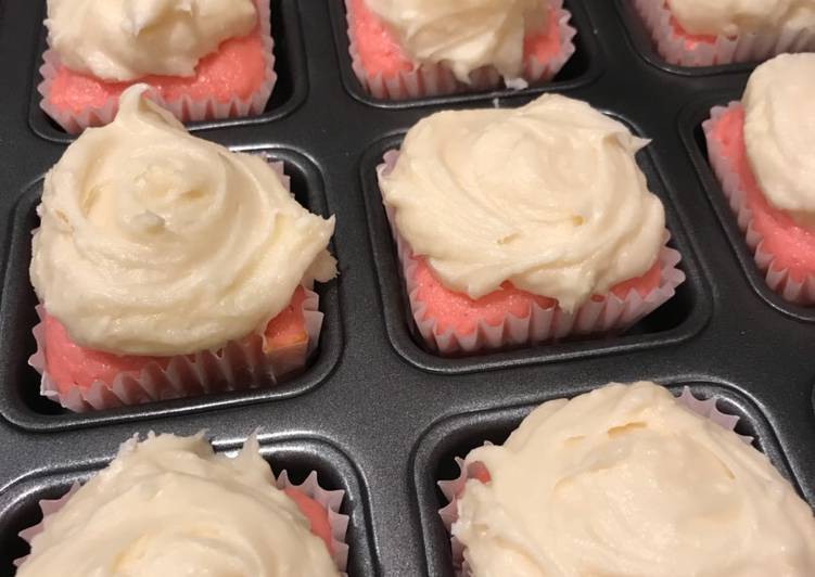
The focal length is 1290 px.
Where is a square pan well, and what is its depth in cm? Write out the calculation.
Position in the image: (498, 432)
Edges: (414, 481), (759, 412)
Span in pixels = sqrt((759 - 414)^2 + (481 - 412)^2) = 352 px
Actual span: about 6.3 cm
Distance = focal length * actual span / span in pixels = 1290 * 6.3 / 352 = 23.1 cm
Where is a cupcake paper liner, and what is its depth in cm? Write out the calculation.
Position in the image: (281, 484)
Edges: (21, 533), (346, 516)
Span in pixels = sqrt((346 - 21)^2 + (533 - 516)^2) = 325 px
Actual span: about 5.6 cm
Distance = focal length * actual span / span in pixels = 1290 * 5.6 / 325 = 22.2 cm
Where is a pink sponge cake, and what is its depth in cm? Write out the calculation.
Position in the image: (189, 517)
Edges: (20, 534), (345, 514)
Span in pixels = sqrt((345 - 20)^2 + (534 - 514)^2) = 326 px
Actual span: about 5.2 cm
Distance = focal length * actual span / span in pixels = 1290 * 5.2 / 326 = 20.6 cm
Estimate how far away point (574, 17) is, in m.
0.29
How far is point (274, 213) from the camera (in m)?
0.24
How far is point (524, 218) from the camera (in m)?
0.24
